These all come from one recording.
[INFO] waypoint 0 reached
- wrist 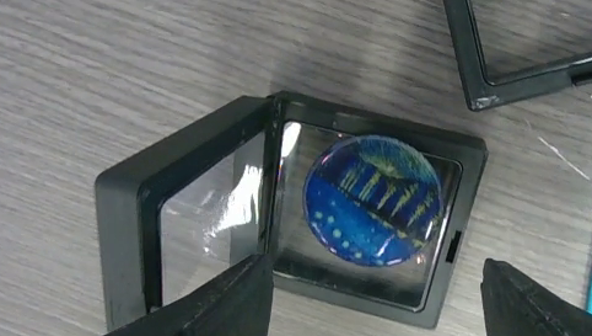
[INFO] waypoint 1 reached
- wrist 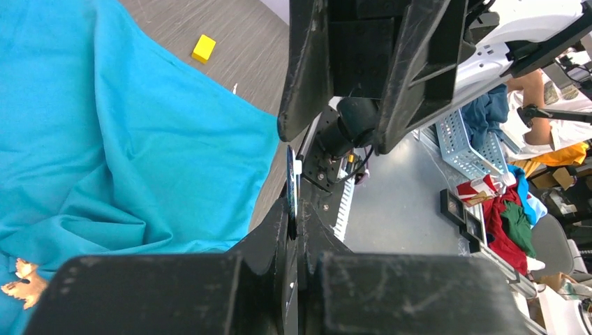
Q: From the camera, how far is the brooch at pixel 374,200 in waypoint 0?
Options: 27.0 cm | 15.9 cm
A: 15.9 cm
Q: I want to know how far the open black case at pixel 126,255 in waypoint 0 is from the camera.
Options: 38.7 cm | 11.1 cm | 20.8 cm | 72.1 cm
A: 11.1 cm
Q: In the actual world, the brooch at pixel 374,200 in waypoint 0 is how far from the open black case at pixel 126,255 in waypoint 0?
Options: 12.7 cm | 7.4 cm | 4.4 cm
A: 7.4 cm
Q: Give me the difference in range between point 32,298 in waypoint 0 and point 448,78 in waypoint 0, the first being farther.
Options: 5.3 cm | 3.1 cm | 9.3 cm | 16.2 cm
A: 9.3 cm
